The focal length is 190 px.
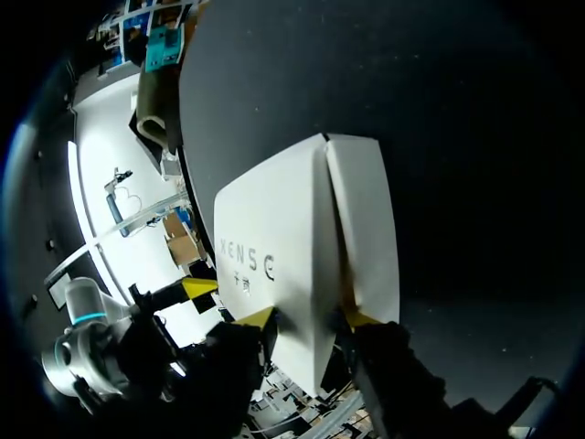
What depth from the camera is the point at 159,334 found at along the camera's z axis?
14.5cm

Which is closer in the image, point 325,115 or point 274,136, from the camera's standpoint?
point 325,115

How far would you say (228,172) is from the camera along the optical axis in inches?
10.98

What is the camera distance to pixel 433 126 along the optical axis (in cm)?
6.4

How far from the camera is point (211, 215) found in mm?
519

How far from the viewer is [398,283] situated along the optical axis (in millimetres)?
111

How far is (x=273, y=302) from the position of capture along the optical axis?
11.7 centimetres

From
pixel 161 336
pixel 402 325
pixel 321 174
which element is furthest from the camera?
pixel 161 336

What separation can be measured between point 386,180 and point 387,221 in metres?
0.022

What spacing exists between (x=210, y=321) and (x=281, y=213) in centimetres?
355.7

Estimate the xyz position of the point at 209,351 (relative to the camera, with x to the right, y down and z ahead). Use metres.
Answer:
(-0.037, 0.046, 0.057)

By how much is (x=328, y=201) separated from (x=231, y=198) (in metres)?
0.119

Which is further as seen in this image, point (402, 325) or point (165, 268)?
point (165, 268)

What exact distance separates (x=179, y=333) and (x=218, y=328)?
12.155 feet

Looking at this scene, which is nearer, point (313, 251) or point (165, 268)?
point (313, 251)

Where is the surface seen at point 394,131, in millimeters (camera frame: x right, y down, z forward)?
(46, -52, 80)

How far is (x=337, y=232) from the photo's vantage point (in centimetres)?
8.9

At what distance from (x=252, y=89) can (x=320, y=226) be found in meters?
0.170

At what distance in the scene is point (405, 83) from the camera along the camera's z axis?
2.44 inches

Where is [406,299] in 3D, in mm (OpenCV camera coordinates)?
(70, 46, 115)

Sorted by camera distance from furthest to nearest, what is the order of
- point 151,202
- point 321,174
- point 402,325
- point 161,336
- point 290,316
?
point 151,202
point 161,336
point 402,325
point 290,316
point 321,174

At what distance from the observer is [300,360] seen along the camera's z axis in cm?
10.3

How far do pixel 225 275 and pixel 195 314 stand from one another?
129.91 inches
